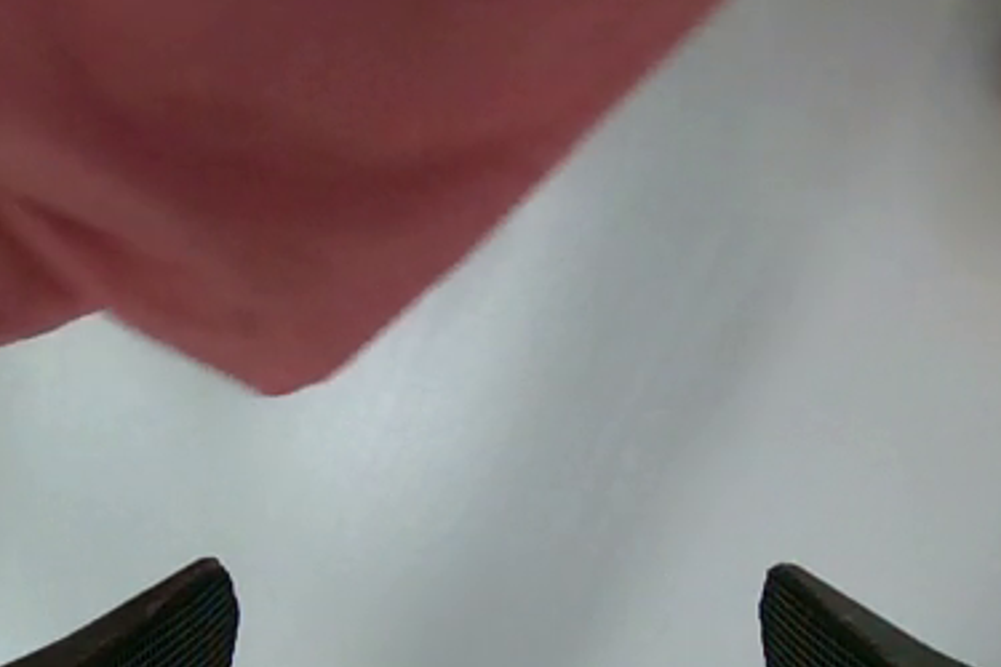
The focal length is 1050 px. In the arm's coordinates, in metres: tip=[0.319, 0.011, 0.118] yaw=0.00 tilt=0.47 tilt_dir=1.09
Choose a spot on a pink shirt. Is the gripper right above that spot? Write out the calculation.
Pink shirt: pixel (196, 73)
Spot straight below the gripper: (396, 327)
Error right in the picture ≈ -0.037 m
Error up in the picture ≈ 0.058 m
Picture right, in the arm's axes = (cos(yaw), sin(yaw)) = (cos(0.00), sin(0.00)) = (1.000, 0.000)
Picture up, in the arm's axes = (-sin(yaw), cos(yaw)) = (0.000, 1.000)
Move = error right * picture right + error up * picture up = -0.037 * (1.000, 0.000) + 0.058 * (0.000, 1.000) = (-0.037, 0.058) m
Target = tip + move = (0.319, 0.011) + (-0.037, 0.058) = (0.282, 0.069) m
Distance to move = sqrt((-0.037)^2 + 0.058^2) = 0.069 m
Lined up (within 0.02 m)? 0.069 >= 0.02, so no
